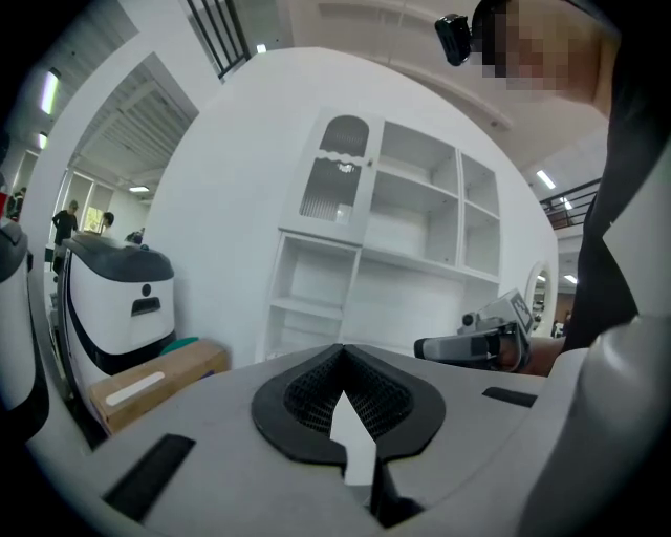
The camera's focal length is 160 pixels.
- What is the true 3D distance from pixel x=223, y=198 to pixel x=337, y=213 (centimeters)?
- Around 78.6 centimeters, point to point.
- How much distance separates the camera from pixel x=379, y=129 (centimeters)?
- 55.4 centimeters from the camera.
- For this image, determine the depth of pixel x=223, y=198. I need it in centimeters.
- I'd say 80.0 centimeters.
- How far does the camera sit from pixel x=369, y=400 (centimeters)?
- Pixel x=369, y=400 sits about 7.4 centimeters away.
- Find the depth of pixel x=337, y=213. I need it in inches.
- 20.9 inches.
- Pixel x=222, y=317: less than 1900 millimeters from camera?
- Yes
